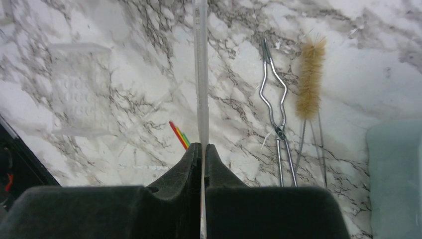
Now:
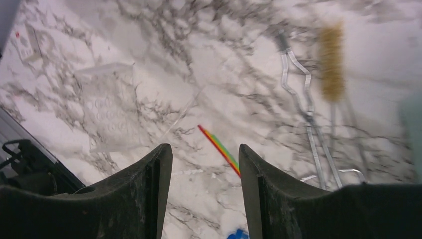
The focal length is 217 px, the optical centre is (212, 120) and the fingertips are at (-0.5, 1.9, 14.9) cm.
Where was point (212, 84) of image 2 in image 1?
[189, 82]
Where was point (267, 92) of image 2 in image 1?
[243, 99]
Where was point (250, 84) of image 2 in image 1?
[228, 88]
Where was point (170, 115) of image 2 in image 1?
[143, 107]
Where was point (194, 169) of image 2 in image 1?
[160, 166]
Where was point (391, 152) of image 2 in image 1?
[351, 176]
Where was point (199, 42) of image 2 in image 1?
[183, 36]
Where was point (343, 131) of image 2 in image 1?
[311, 150]
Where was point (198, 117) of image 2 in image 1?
[171, 113]
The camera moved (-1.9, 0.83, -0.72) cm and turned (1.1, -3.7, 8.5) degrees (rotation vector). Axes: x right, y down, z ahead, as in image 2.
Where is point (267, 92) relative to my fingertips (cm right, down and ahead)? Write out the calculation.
Match in image 1: (243, 99)
Lens distortion: small
Corrected for the turn = (243, 99) rotated by (-1.1, 3.7, -8.5) degrees = (254, 98)
Disparity in x = 254 - 267 = -13 px
Pixels from centre = 254 - 212 = 42 px
Depth = (focal length · move right - pixels from centre · move ahead) / disparity = (217 · (-1.9) - 42 · (-0.72)) / (-13) = (-412.3 - (-30.24)) / (-13) = -382.06 / (-13) = 29.4 cm
Right of the camera = (x - centre x) · depth / focal length = (267 - 212) · 29.4 / 217 = 7.5 cm
Down from the camera = (y - centre y) · depth / focal length = (92 - 120) · 29.4 / 217 = -3.8 cm
Offset = (right, down, depth) - fingertips = (7.5, -3.8, 29.4) - (-0.5, 1.9, 14.9) = (8.0, -5.7, 14.5) cm
Would the fingertips close on that exact spot? no
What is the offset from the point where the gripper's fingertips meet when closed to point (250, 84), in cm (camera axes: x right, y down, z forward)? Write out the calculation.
Match in image 1: (228, 88)
Lens distortion: small
Corrected for the turn = (228, 88) rotated by (-1.1, 3.7, -8.5) degrees = (237, 89)
Disparity in x = 237 - 250 = -13 px
Pixels from centre = 237 - 212 = 25 px
Depth = (focal length · move right - pixels from centre · move ahead) / disparity = (217 · (-1.9) - 25 · (-0.72)) / (-13) = (-412.3 - (-18)) / (-13) = -394.3 / (-13) = 30.3 cm
Right of the camera = (x - centre x) · depth / focal length = (250 - 212) · 30.3 / 217 = 5.3 cm
Down from the camera = (y - centre y) · depth / focal length = (84 - 120) · 30.3 / 217 = -5.0 cm
Offset = (right, down, depth) - fingertips = (5.3, -5.0, 30.3) - (-0.5, 1.9, 14.9) = (5.8, -6.9, 15.4) cm
Would the fingertips close on that exact spot? no
